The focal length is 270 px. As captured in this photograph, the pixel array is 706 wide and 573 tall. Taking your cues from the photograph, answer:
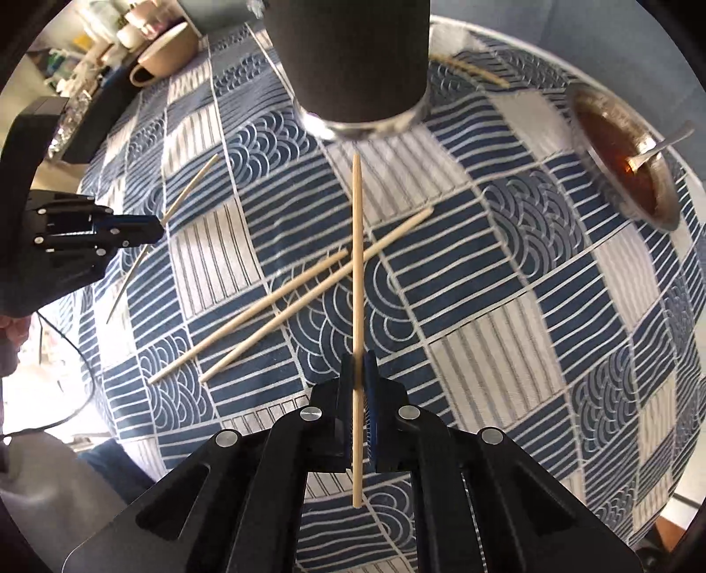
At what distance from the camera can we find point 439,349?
14.7 cm

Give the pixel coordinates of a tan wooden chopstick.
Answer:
(357, 246)

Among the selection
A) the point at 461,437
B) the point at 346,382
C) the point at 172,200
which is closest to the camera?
the point at 461,437

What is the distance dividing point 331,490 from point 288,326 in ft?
0.371

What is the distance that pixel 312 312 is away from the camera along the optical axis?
16.1cm

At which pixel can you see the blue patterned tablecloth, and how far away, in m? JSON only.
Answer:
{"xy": [507, 308], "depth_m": 0.143}

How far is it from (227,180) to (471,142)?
0.185 meters

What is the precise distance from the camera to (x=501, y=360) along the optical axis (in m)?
0.139

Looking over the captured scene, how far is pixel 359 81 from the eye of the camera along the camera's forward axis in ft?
0.428

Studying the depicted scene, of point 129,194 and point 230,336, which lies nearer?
point 230,336

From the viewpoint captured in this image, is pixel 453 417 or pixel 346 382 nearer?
pixel 346 382

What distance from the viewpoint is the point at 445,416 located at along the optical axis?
140mm

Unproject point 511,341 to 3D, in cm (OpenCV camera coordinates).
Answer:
(9.3, 3.0, 14.0)

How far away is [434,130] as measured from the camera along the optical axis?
16.8 centimetres

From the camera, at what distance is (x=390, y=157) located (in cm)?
16.6

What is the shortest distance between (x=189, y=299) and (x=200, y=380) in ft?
0.193

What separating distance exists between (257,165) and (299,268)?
0.092 metres

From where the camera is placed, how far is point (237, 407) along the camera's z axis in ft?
0.521

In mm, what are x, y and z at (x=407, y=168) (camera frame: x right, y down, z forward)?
(35, -80, 163)
